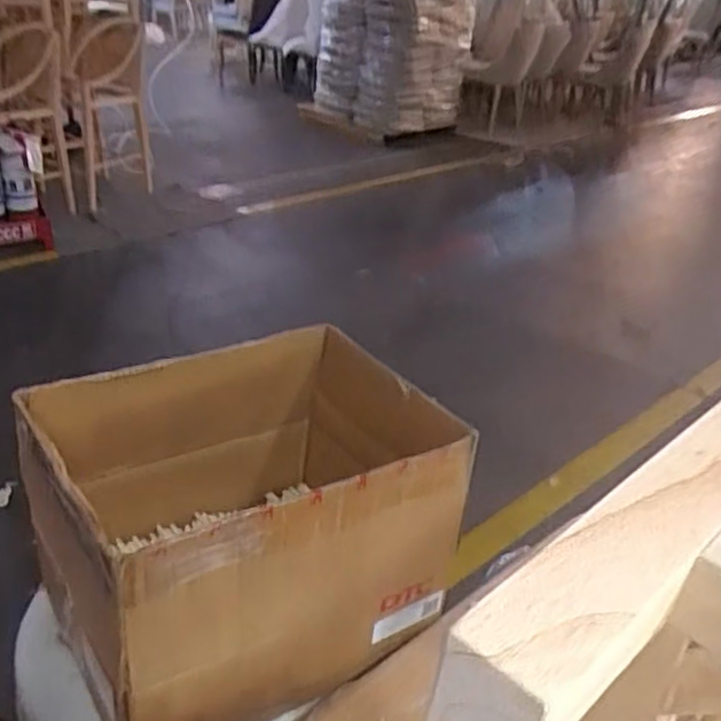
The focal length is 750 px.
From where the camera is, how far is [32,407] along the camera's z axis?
0.761 metres

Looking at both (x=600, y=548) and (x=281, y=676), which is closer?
(x=600, y=548)

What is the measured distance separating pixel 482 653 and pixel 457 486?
1.747 feet

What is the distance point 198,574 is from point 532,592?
1.367 feet

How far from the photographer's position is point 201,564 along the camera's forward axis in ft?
1.993

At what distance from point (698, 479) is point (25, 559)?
2.017 m

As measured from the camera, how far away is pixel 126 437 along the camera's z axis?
83.9cm

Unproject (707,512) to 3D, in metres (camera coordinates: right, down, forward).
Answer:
(0.138, 0.062, 0.312)

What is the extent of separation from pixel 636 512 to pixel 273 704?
59.4 cm

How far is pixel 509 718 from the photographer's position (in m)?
0.237

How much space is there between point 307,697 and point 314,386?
15.16 inches

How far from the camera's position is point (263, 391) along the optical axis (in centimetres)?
89.7

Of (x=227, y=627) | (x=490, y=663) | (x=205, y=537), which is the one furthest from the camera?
(x=227, y=627)

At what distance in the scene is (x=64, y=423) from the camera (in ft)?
2.610

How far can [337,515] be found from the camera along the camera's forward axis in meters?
0.673

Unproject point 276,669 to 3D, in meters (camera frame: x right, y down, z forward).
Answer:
(-0.087, 0.321, 0.747)

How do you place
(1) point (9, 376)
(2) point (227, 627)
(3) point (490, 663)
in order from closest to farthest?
(3) point (490, 663) < (2) point (227, 627) < (1) point (9, 376)

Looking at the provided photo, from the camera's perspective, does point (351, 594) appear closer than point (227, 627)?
No

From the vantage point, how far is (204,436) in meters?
0.899

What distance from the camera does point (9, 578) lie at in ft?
6.326

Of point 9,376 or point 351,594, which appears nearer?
point 351,594

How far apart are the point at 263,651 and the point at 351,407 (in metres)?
0.335

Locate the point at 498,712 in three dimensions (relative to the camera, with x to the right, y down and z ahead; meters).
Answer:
(0.044, 0.114, 0.240)
